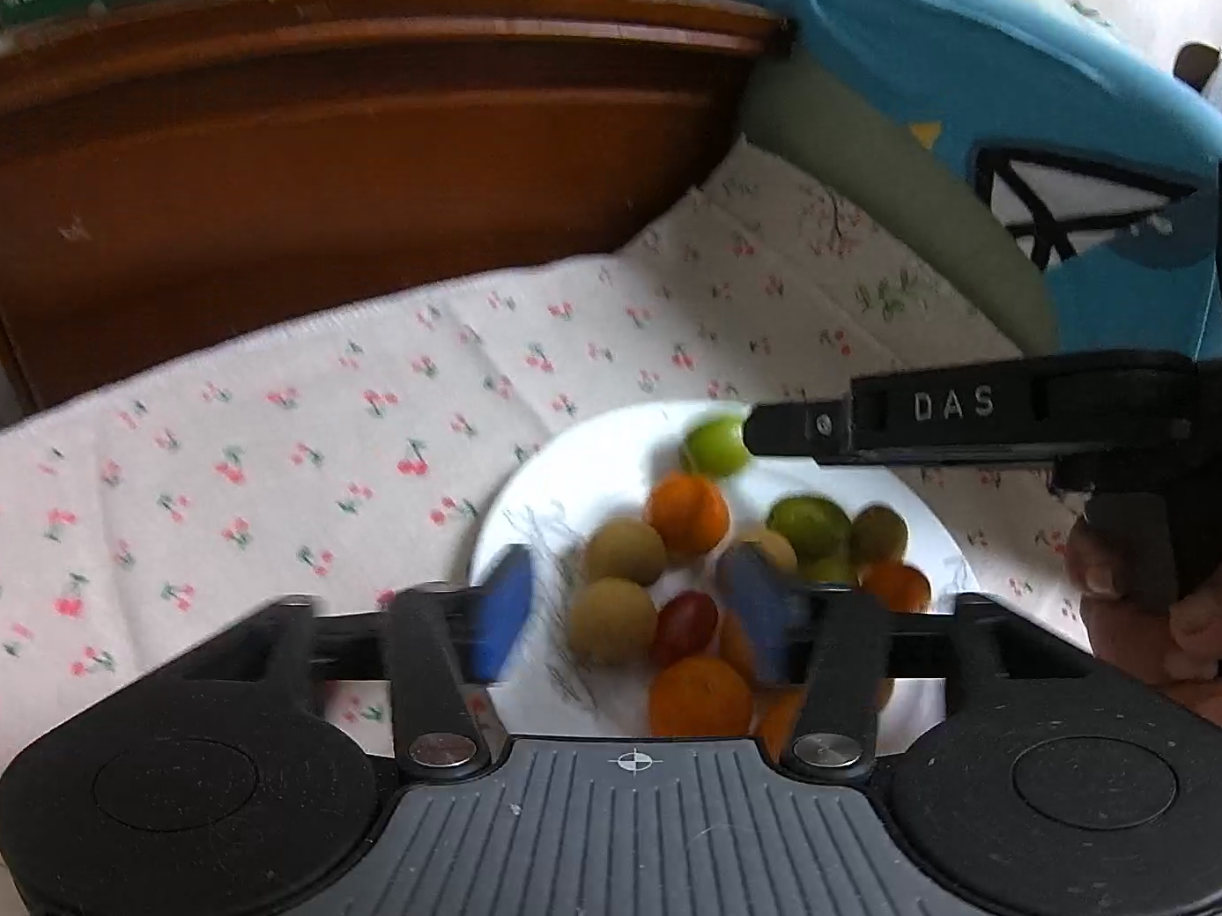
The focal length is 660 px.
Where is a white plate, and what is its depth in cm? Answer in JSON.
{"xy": [598, 469], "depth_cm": 26.6}
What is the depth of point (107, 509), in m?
0.197
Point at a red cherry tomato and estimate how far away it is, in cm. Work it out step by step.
Position in the image: (686, 624)
Endpoints: (657, 624), (713, 635)
Span in the image = √((713 - 657)² + (635 - 624)²) = 57 px
True span ≈ 1.9 cm
Depth = focal length × true span / span in the image = 660 × 1.9 / 57 = 22.0 cm
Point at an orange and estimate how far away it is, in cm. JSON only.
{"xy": [701, 695], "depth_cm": 18.1}
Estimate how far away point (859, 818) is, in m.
0.046
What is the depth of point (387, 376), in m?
0.288
